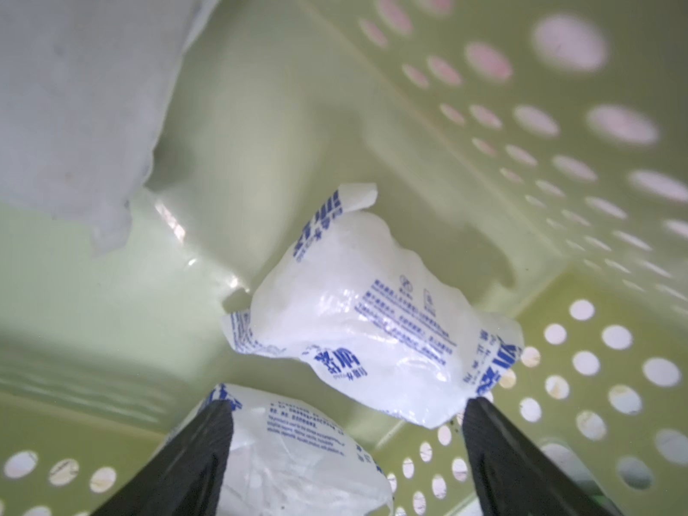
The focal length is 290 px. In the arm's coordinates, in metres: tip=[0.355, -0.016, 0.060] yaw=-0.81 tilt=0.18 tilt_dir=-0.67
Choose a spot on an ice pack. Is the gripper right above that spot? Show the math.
Ice pack: at (365, 330)
Where the gripper would land: (340, 370)
Error right in the picture ~ 0.008 m
Error up in the picture ~ 0.023 m
Picture right, in the arm's axes = (cos(yaw), sin(yaw)) = (cos(-0.81), sin(-0.81)) = (0.689, -0.724)
Picture up, in the arm's axes = (-sin(yaw), cos(yaw)) = (0.724, 0.689)
Move = error right * picture right + error up * picture up = 0.008 * (0.689, -0.724) + 0.023 * (0.724, 0.689) = (0.022, 0.010) m
Goal = tip + move = (0.355, -0.016) + (0.022, 0.010) = (0.377, -0.006) m
Distance to move = sqrt(0.022**2 + 0.010**2) = 0.024 m
Lined up (within 0.02 m)? 0.024 >= 0.02, so no
